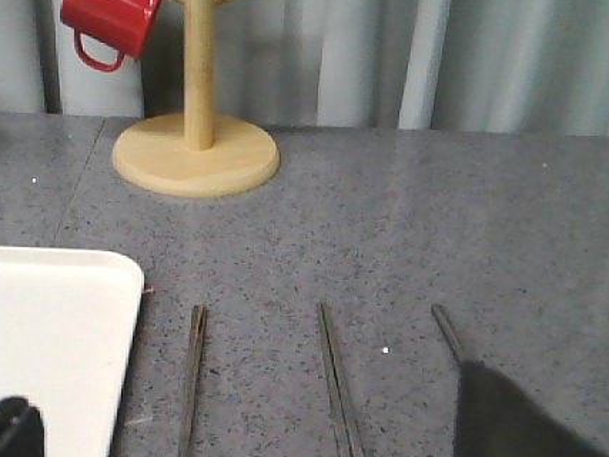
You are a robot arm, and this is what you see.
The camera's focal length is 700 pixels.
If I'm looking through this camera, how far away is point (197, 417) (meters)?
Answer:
0.371 m or so.
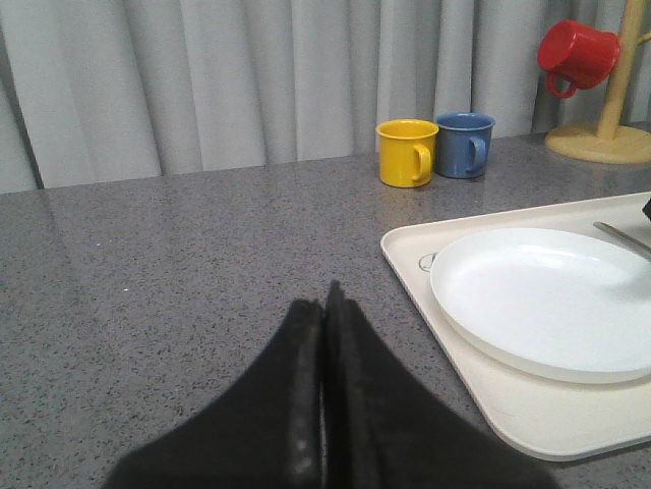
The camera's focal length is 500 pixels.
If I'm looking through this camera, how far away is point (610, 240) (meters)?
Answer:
0.498 m or so.
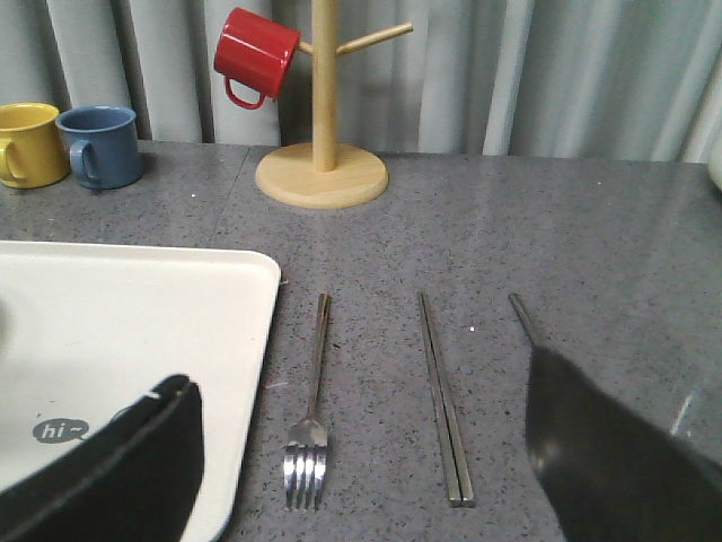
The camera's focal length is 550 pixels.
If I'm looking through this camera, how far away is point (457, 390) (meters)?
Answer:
0.374 m or so.
